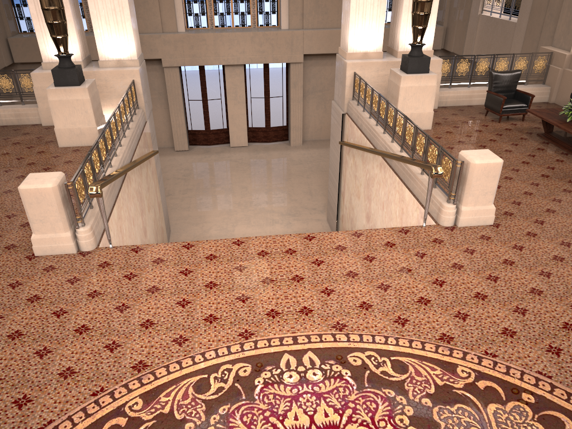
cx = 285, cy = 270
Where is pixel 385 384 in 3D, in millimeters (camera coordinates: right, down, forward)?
(771, 874, 3805)

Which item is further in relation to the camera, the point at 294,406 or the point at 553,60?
the point at 553,60

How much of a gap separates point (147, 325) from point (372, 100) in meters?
6.10

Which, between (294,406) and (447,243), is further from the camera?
(447,243)

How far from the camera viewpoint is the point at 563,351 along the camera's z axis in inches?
161

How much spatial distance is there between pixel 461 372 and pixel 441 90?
26.7 ft

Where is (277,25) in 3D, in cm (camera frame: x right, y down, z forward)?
(-28, -794, 1596)

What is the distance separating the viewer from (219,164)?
1587 centimetres

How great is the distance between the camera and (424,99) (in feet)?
28.8

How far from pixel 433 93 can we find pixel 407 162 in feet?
10.9

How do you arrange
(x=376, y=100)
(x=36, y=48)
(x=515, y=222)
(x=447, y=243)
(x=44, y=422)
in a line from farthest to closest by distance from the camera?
(x=36, y=48) → (x=376, y=100) → (x=515, y=222) → (x=447, y=243) → (x=44, y=422)

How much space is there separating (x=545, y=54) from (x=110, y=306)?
10.7 meters

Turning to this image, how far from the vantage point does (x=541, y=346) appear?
13.6 feet

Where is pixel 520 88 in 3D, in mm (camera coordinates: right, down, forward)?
(4975, -3865, 10424)

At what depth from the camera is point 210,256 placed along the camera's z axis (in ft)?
17.7

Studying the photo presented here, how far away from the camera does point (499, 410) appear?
358cm

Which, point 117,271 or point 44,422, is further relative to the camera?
point 117,271

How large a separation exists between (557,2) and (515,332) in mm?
9851

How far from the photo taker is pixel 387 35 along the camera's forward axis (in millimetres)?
15684

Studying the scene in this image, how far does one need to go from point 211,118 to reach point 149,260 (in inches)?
496

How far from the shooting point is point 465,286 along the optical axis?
192 inches

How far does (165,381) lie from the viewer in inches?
152

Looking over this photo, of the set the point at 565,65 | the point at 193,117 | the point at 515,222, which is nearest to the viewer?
the point at 515,222
